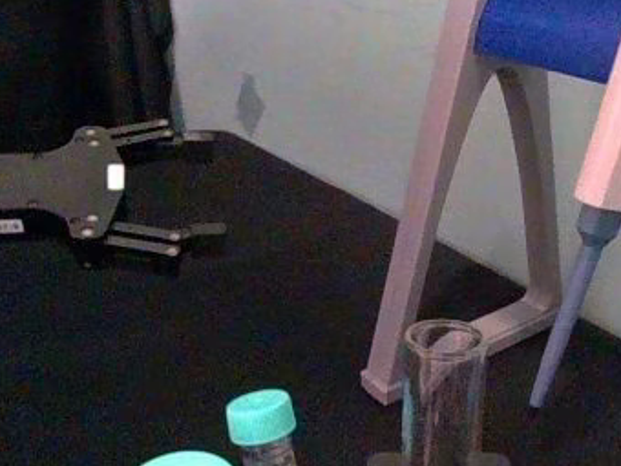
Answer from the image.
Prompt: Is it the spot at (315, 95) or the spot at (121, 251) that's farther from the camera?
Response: The spot at (315, 95)

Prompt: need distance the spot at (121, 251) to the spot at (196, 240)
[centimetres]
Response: Approximately 3.7 cm

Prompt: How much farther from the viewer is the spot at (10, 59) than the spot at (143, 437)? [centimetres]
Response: Approximately 53.8 cm

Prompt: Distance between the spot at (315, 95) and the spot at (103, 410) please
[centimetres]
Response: Approximately 41.1 cm

